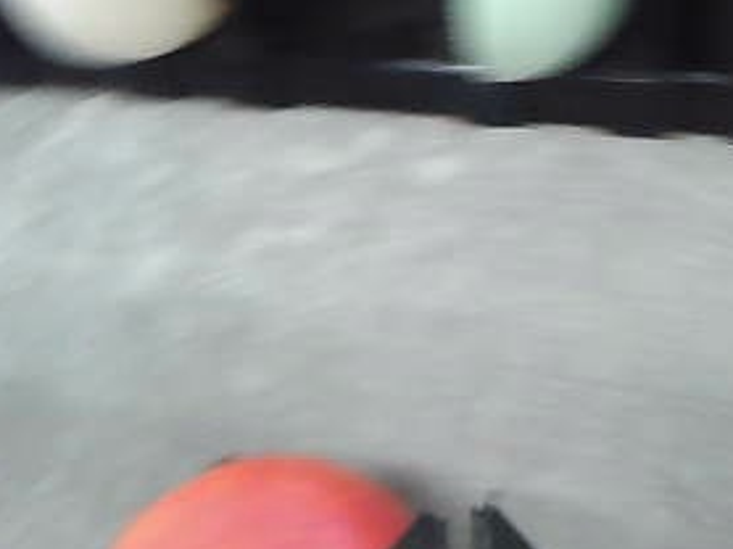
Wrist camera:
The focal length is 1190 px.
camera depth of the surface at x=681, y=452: 29 centimeters
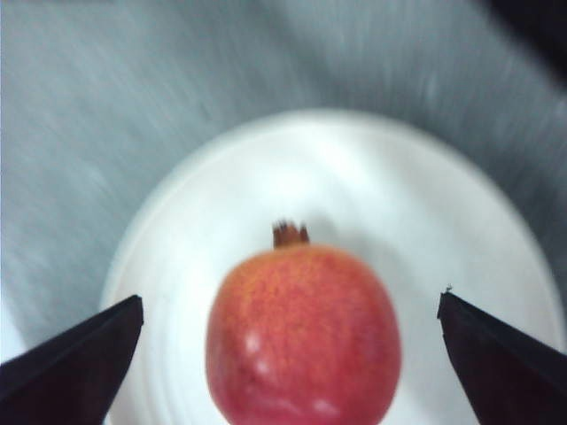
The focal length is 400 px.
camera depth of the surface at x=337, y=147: 19 centimeters
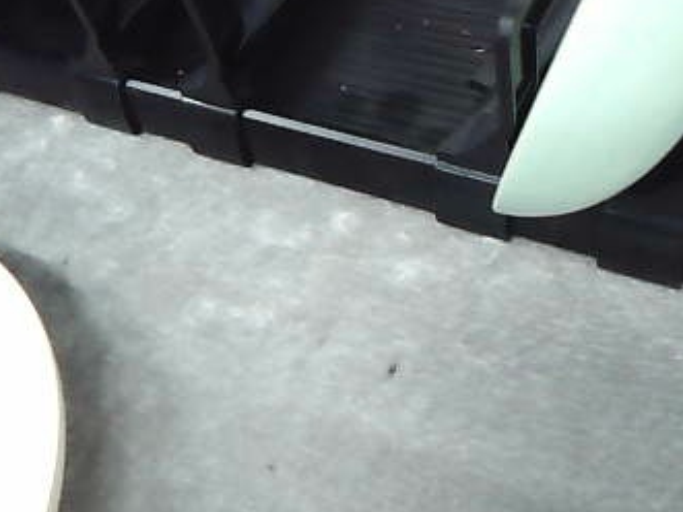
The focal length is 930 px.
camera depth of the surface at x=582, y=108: 16 centimeters
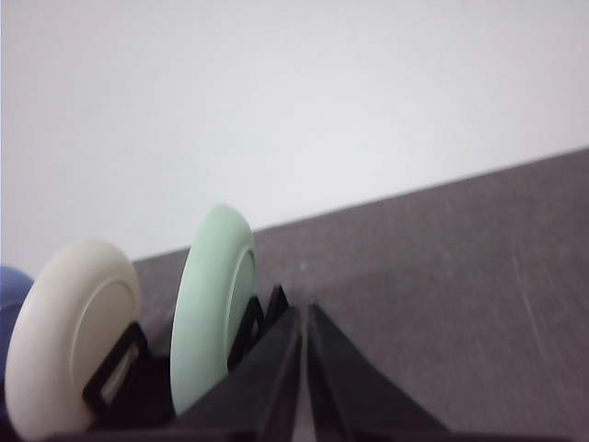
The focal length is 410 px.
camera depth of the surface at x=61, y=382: 34 centimeters
